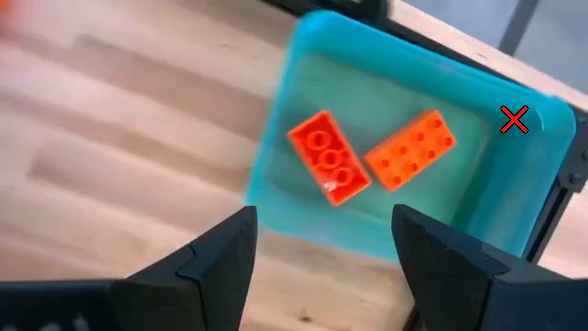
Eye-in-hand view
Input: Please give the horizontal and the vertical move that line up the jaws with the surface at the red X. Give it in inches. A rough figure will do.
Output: right 6 in; up 0 in
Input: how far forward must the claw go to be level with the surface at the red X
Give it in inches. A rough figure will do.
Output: around 5 in
